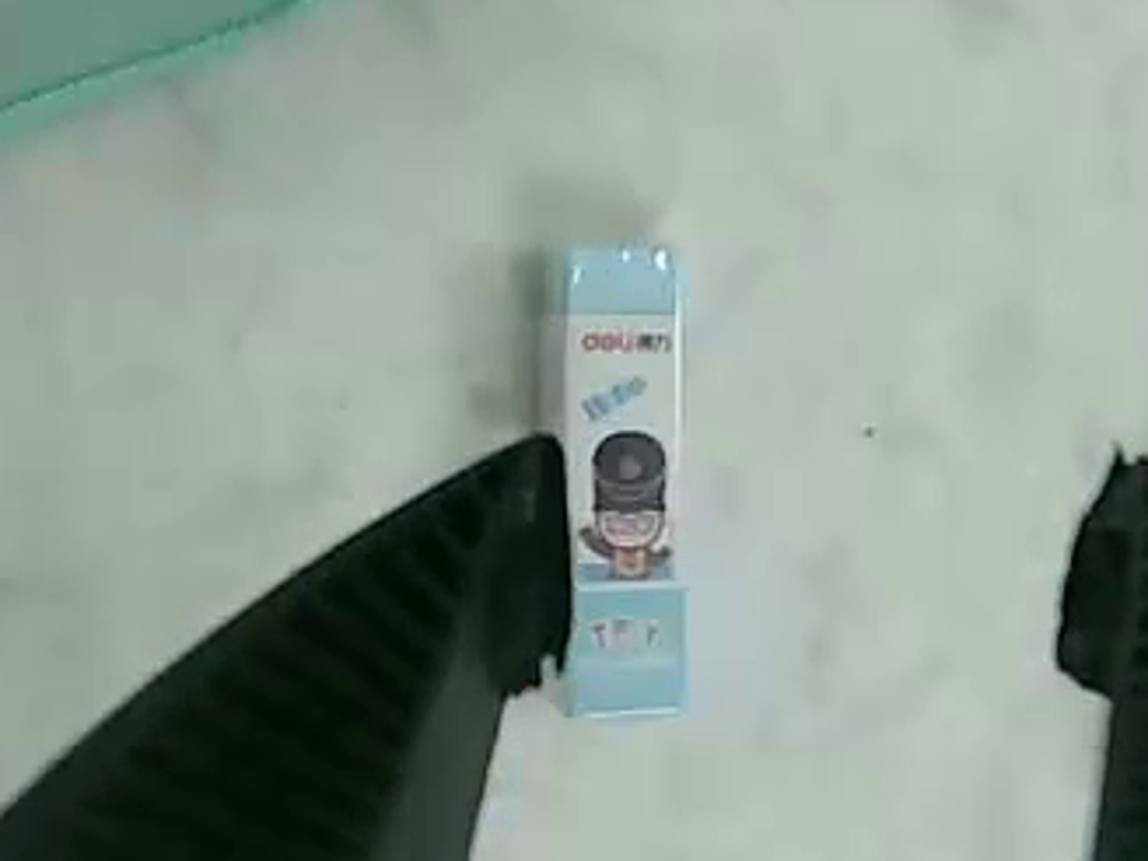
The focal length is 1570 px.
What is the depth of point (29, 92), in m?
0.205
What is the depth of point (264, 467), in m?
0.207
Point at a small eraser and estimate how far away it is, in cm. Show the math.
Pixel: (614, 337)
Endpoints: (614, 250), (622, 712)
Apparent size = sqrt((622 - 614)^2 + (712 - 250)^2) = 462 px
Real size ≈ 6.2 cm
Distance from the camera = focal length * real size / apparent size = 1570 * 6.2 / 462 = 21.1 cm
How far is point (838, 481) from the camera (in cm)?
22.4
